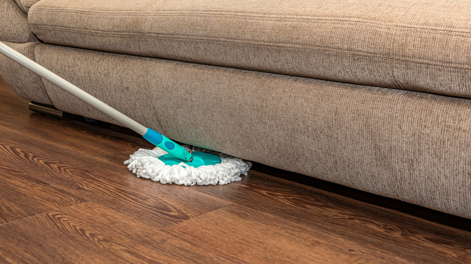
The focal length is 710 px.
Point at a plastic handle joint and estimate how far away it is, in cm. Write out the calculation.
Position in the image: (167, 144)
Edges: (145, 132), (191, 158)
Size in pixels = √((191 − 145)² + (158 − 132)²) = 53 px
Physical size ≈ 12.4 cm
Depth = focal length × physical size / size in pixels = 710 × 12.4 / 53 = 166.1 cm
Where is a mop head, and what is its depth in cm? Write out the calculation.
Position in the image: (185, 171)
Edges: (124, 163), (247, 172)
Size in pixels = √((247 − 124)² + (172 − 163)²) = 123 px
Physical size ≈ 28.6 cm
Depth = focal length × physical size / size in pixels = 710 × 28.6 / 123 = 165.1 cm
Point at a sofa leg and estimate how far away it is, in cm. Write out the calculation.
Position in the image: (48, 110)
Edges: (28, 104), (69, 116)
Size in pixels = √((69 − 28)² + (116 − 104)²) = 43 px
Physical size ≈ 13.4 cm
Depth = focal length × physical size / size in pixels = 710 × 13.4 / 43 = 221.3 cm
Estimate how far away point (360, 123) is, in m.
1.43
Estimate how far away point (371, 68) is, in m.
1.40
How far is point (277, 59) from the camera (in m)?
1.51
